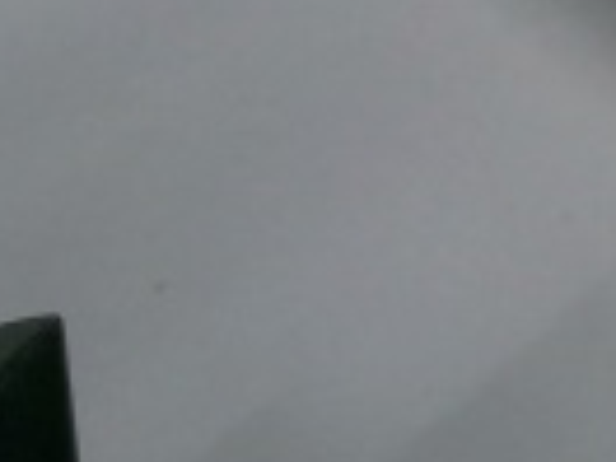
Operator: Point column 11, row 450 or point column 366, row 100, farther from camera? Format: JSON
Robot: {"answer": "point column 366, row 100"}
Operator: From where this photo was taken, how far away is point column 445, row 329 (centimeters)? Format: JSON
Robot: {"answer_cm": 13.7}
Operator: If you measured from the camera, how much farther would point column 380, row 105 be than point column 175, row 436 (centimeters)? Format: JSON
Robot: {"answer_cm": 2.5}
